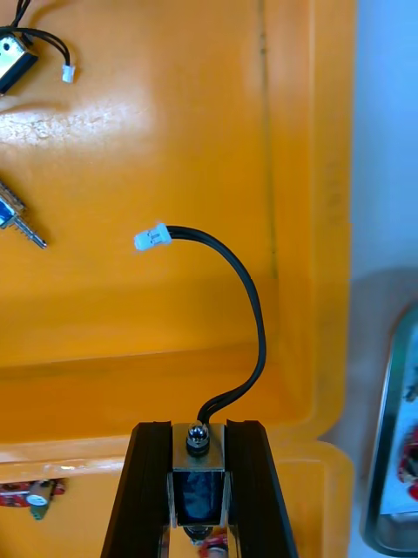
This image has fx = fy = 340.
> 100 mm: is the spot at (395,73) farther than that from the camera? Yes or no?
Yes
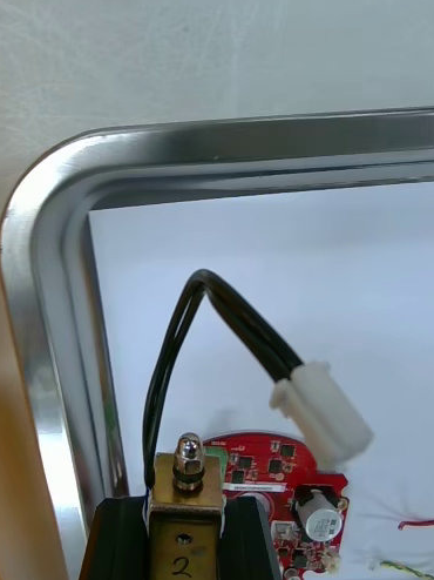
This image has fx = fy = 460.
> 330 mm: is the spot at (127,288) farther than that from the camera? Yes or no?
No
